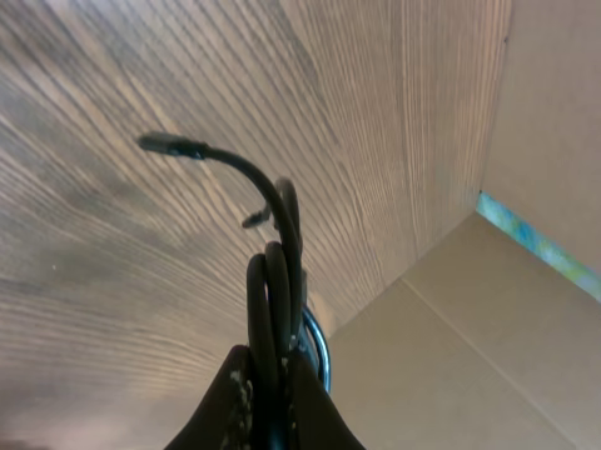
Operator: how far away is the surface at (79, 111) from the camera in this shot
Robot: approx. 9.5 in
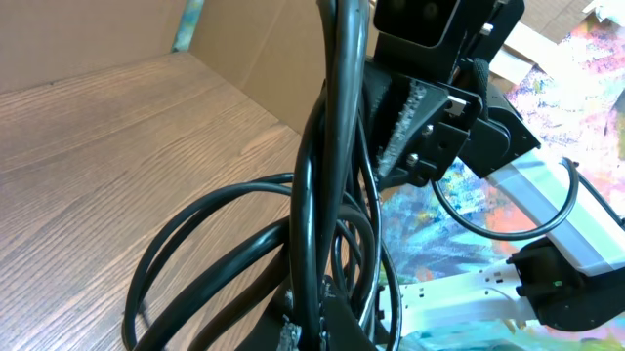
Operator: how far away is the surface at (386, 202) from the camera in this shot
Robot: approx. 42.2 in
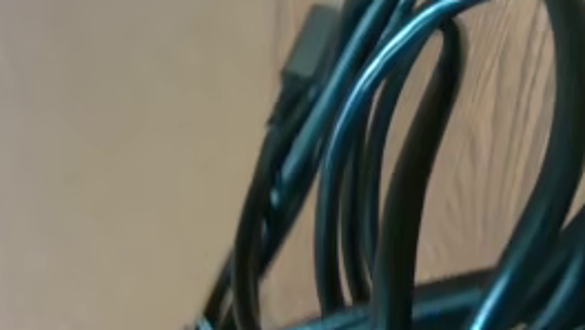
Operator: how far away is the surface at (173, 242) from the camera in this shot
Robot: approx. 35.5 in
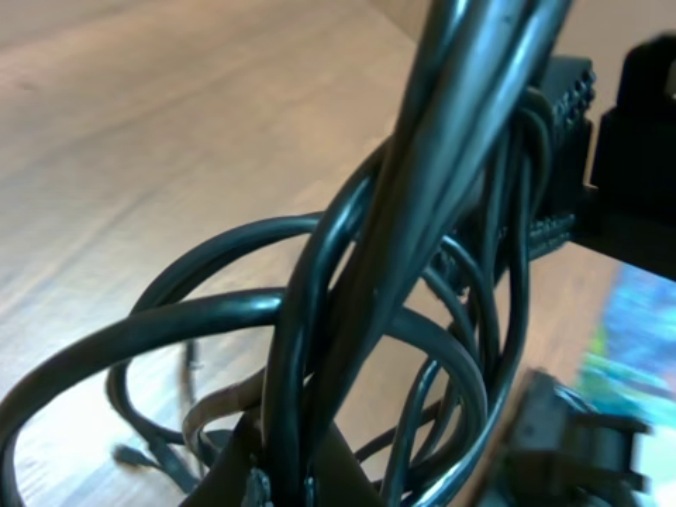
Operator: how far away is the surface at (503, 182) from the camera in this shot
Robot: approx. 4.7 in
